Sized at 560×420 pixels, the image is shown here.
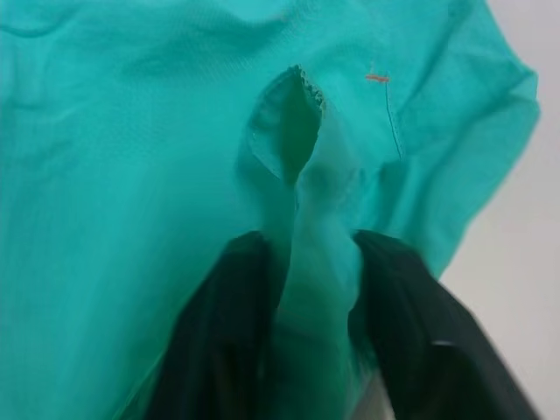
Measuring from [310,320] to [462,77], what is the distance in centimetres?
9.7

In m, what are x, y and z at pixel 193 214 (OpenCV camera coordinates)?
(-0.025, 0.001, 0.101)

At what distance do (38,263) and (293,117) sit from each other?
8.3cm

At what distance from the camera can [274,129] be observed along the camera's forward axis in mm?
103

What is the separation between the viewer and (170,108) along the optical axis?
0.105 metres

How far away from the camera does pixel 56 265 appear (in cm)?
9.5

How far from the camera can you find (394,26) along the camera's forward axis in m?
0.118

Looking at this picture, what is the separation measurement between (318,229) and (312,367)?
0.092 feet

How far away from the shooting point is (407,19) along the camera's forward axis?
11.9 centimetres

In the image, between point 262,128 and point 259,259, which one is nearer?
point 259,259

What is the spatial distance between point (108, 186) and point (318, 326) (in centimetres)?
7.2

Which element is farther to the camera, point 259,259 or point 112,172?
point 112,172

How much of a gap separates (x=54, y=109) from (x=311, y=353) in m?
0.099

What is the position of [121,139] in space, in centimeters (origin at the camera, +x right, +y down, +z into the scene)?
(-4.7, -2.2, 10.2)

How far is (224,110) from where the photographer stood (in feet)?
0.350

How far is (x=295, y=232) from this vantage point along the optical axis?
0.074 m

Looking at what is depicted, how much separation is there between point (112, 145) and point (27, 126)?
0.024 meters

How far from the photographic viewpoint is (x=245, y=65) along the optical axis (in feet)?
0.351

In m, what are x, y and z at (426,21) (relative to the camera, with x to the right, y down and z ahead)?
(0.051, -0.067, 0.120)

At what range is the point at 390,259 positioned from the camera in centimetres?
7.1
